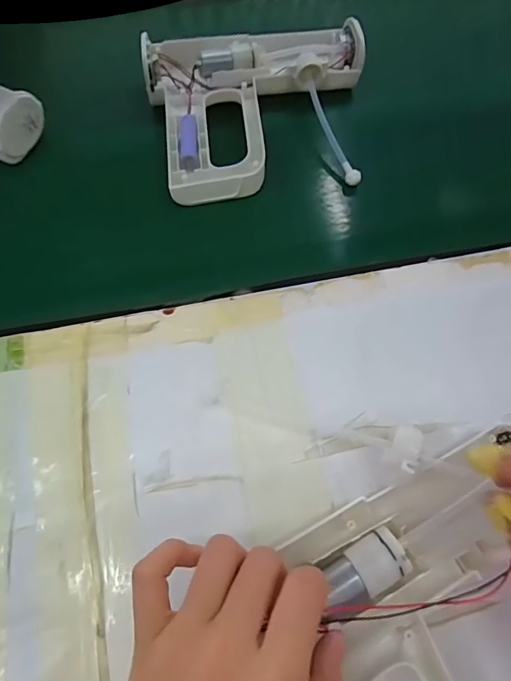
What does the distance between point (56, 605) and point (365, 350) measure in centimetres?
25.2

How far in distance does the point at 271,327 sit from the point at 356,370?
6.9 centimetres

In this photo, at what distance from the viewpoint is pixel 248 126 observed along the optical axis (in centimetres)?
40.9

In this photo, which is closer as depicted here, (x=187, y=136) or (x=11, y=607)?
(x=11, y=607)

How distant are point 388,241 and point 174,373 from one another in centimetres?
94.9

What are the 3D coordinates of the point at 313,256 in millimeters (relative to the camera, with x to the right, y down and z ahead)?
(61, -88, 479)

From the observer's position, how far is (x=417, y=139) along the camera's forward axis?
98.5 cm

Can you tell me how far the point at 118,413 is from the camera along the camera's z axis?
0.300 metres

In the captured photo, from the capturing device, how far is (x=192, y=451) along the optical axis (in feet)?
0.957

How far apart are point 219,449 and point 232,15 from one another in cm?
71.2

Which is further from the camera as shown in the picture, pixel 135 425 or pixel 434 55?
pixel 434 55

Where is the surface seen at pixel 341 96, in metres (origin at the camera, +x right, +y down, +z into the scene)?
(0.091, -0.258, 0.481)

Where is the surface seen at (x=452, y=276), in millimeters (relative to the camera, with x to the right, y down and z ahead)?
(157, -51, 361)

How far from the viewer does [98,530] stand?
27.3 cm

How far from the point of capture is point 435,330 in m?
0.342

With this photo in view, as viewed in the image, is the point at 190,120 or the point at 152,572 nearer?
the point at 152,572

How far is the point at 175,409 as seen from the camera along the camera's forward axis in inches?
11.83

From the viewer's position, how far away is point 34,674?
0.801 feet

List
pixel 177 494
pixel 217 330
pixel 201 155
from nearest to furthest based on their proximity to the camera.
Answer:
1. pixel 177 494
2. pixel 217 330
3. pixel 201 155

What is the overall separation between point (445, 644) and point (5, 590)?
9.79 inches

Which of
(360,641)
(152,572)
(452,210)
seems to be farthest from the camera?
(452,210)

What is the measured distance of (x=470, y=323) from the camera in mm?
347

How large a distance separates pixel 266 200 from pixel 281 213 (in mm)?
20
